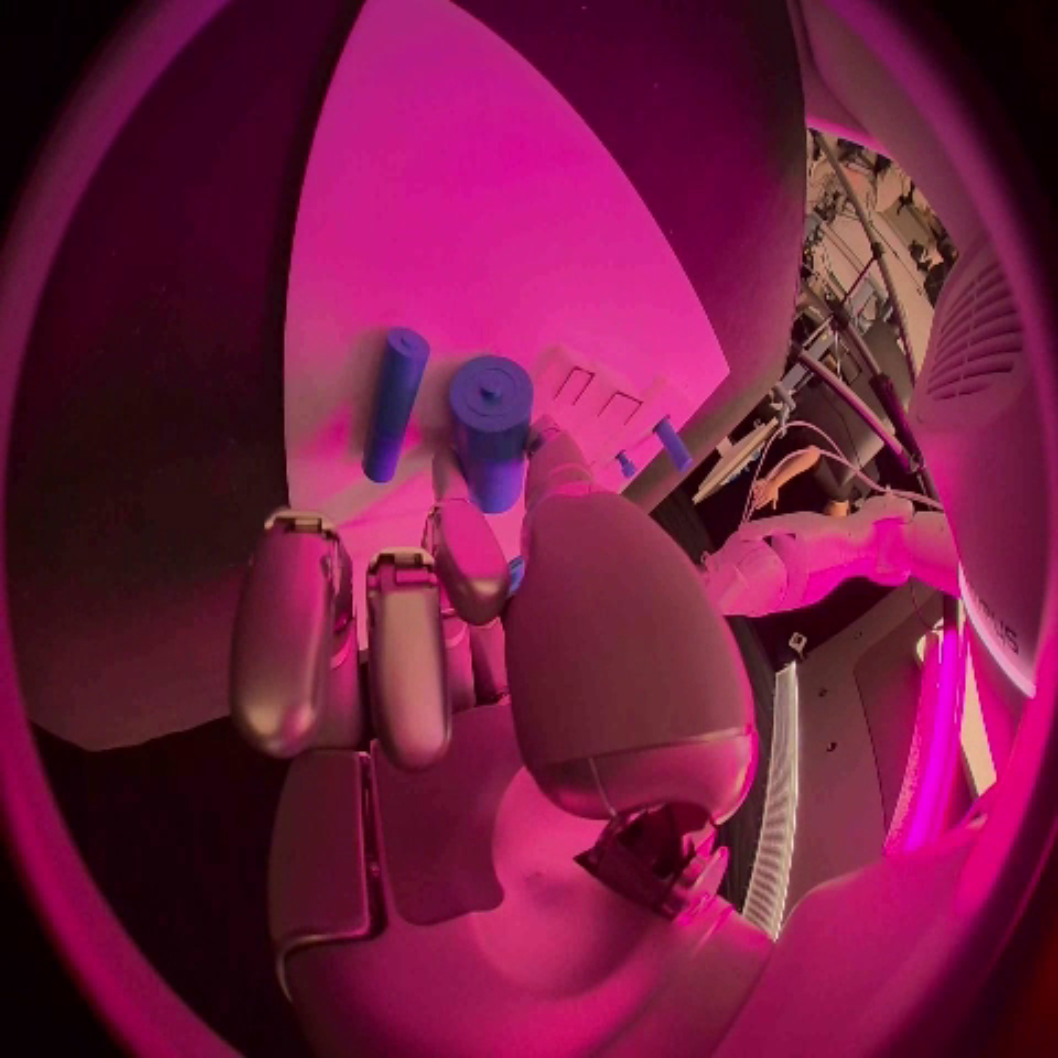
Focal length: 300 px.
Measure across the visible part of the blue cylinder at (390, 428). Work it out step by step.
Real size ≈ 4.8 cm
Opposite edges: (380, 482), (410, 331)
Size in the image = sqrt((410 - 380)^2 + (482 - 331)^2) = 154 px
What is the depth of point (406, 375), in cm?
8.2
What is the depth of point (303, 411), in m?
0.082
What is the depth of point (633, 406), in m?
0.174
